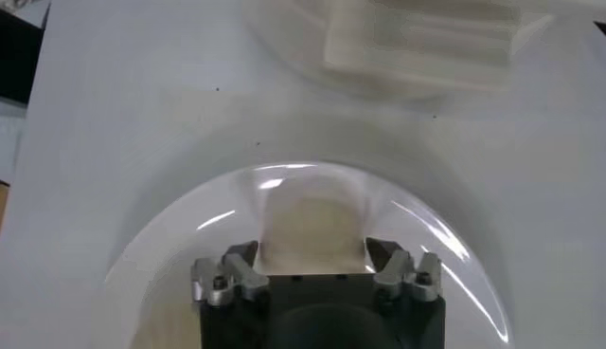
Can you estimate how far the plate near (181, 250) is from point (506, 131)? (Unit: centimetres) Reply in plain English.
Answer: It comes to 28.8 cm.
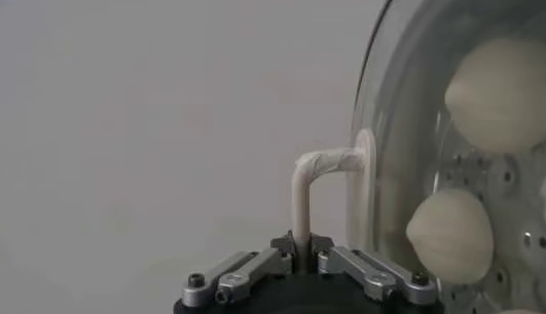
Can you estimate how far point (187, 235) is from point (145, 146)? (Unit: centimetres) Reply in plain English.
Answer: It comes to 14.3 cm.
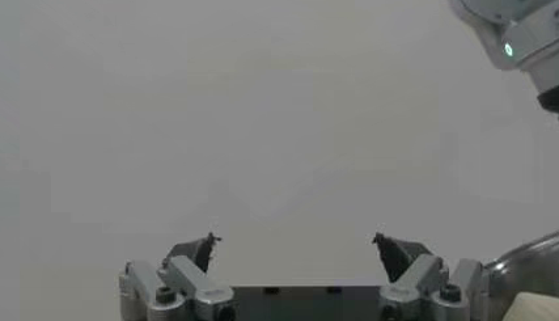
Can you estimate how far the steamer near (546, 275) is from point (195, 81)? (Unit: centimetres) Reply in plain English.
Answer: It comes to 53.5 cm.
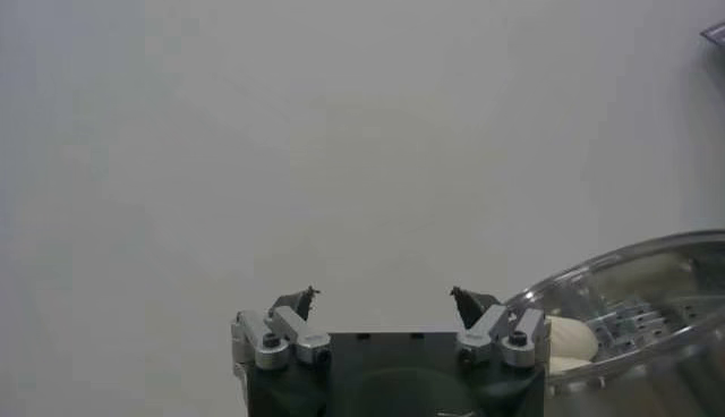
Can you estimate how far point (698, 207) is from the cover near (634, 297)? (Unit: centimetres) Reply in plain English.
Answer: It comes to 50.8 cm.
